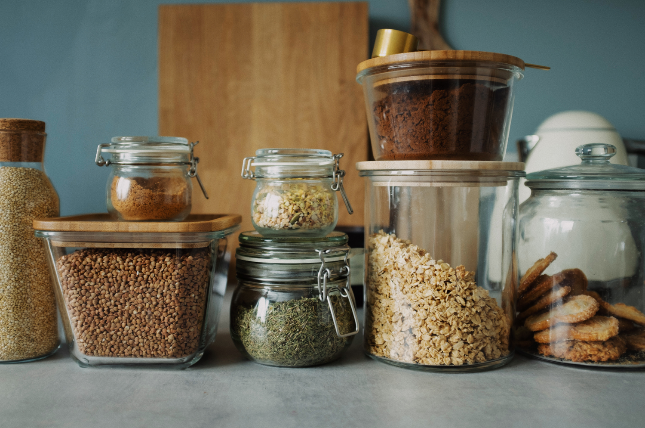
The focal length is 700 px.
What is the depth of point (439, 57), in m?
0.546
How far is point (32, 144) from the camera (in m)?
0.587
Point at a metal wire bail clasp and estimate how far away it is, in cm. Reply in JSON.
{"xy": [343, 289], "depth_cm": 58.7}
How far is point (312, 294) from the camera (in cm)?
56.9
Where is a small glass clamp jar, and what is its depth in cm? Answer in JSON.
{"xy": [293, 299], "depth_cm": 56.1}
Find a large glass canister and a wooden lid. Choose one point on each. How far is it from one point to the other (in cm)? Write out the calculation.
Large glass canister: at (440, 263), depth ≈ 56.1 cm
Wooden lid: at (137, 226), depth ≈ 54.7 cm
Difference across the image ≈ 24.0 cm
Depth difference = 56.1 − 54.7 = 1.4 cm
Total distance = √(difference across the image² + depth difference²) = √(24.0² + 1.4²) = 24.0 cm
